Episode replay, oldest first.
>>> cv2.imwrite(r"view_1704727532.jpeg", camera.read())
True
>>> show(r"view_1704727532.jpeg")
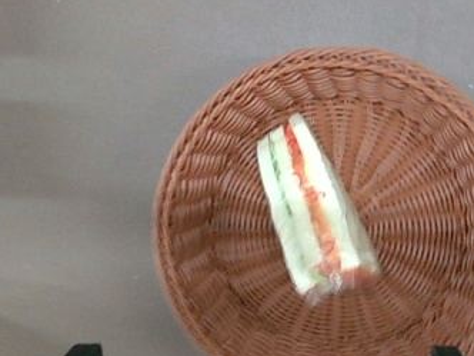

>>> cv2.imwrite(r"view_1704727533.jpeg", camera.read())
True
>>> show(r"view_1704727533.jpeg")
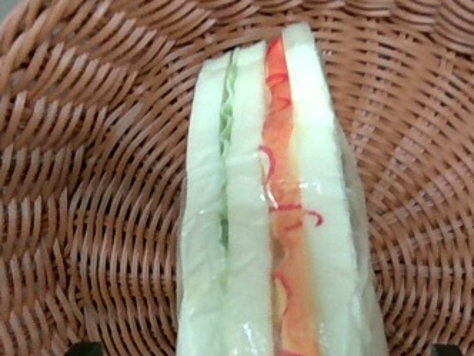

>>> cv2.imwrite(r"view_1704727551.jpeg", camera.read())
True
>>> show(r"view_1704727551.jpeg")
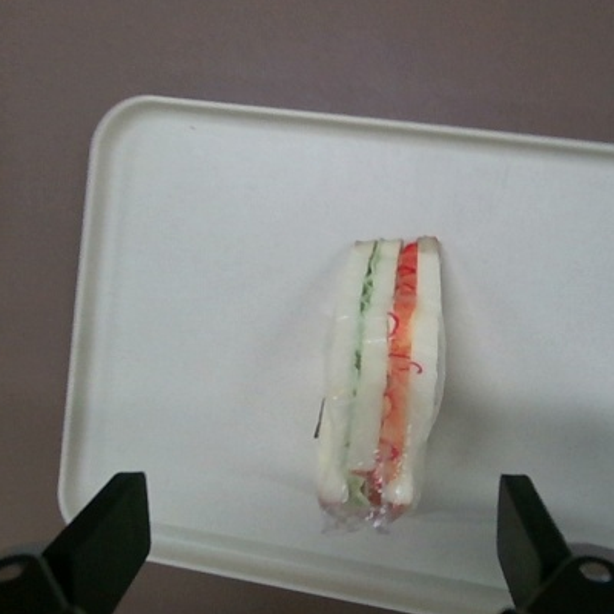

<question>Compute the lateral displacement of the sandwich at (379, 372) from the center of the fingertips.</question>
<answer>Right 0.6 inches</answer>
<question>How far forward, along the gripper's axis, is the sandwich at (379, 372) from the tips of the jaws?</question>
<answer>4.0 inches</answer>
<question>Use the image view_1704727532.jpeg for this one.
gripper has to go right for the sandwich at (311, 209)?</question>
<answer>Yep</answer>
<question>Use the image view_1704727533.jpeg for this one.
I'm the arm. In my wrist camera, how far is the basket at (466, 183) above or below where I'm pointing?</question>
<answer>Up 1.5 inches</answer>
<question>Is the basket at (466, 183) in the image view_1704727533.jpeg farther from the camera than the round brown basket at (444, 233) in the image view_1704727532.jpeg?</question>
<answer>Nope</answer>
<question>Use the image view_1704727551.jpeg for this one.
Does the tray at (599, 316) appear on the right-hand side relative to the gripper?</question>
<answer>Yep</answer>
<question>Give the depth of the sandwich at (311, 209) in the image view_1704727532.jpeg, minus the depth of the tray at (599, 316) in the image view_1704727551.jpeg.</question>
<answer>2.7 inches</answer>
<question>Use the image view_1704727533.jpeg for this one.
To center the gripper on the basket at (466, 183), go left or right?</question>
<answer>Right</answer>
